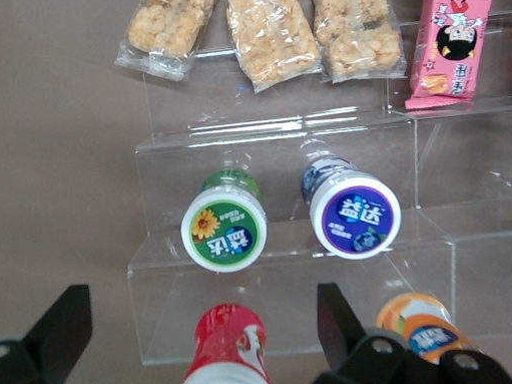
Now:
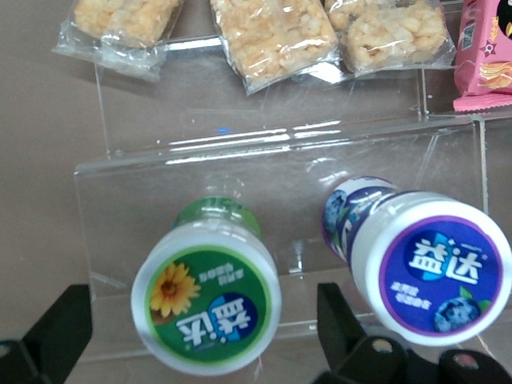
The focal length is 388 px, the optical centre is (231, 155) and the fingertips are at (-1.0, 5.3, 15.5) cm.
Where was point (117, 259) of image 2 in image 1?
[163, 209]
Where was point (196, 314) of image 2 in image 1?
[218, 237]
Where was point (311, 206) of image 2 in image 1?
[295, 176]
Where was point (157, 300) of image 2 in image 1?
[196, 229]
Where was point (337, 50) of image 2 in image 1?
[319, 63]
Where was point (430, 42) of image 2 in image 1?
[388, 59]
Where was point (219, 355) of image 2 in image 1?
[230, 261]
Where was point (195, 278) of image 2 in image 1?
[217, 217]
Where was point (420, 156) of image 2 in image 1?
[374, 142]
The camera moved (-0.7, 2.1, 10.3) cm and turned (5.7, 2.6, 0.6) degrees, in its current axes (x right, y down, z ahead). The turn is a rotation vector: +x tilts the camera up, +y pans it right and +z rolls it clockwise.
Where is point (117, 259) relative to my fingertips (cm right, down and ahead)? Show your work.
Match in image 1: (163, 209)
Lens distortion: small
With the camera's turn undone = (163, 209) rotated by (-5.7, -2.6, -0.6) degrees = (144, 251)
Disparity in x = 144 − 117 = 27 px
Pixels from centre = 144 − 231 = -87 px
Depth = (focal length × move right − pixels from centre × move ahead) ÷ disparity = (388 × (-0.7) − (-87) × 10.3) ÷ 27 = (-271.6 − (-896.1)) ÷ 27 = 624.5 ÷ 27 = 23.1 cm
Right of the camera = (x − centre x) × depth ÷ focal length = (117 − 231) × 23.1 ÷ 388 = -6.8 cm
Down from the camera = (y − centre y) × depth ÷ focal length = (259 − 155) × 23.1 ÷ 388 = 6.2 cm
From the fingertips = (right, down, depth) − fingertips = (-6.8, 6.2, 23.1) − (-1.0, 5.3, 15.5) = (-5.8, 0.9, 7.6) cm
Would closing now pinch that exact spot? no
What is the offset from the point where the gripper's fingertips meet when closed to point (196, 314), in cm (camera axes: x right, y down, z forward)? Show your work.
Match in image 1: (218, 237)
Lens distortion: small
With the camera's turn undone = (218, 237) rotated by (-5.7, -2.6, -0.6) degrees = (201, 279)
Disparity in y = 279 − 314 = -35 px
Pixels from centre = 279 − 155 = 124 px
Depth = (focal length × move down − pixels from centre × move ahead) ÷ disparity = (388 × 2.1 − 124 × 10.3) ÷ (-35) = (814.8 − 1277.2) ÷ (-35) = -462.4 ÷ (-35) = 13.2 cm
Right of the camera = (x − centre x) × depth ÷ focal length = (196 − 231) × 13.2 ÷ 388 = -1.2 cm
Down from the camera = (y − centre y) × depth ÷ focal length = (314 − 155) × 13.2 ÷ 388 = 5.4 cm
From the fingertips = (right, down, depth) − fingertips = (-1.2, 5.4, 13.2) − (-1.0, 5.3, 15.5) = (-0.2, 0.1, -2.3) cm
Would closing now pinch that exact spot? yes
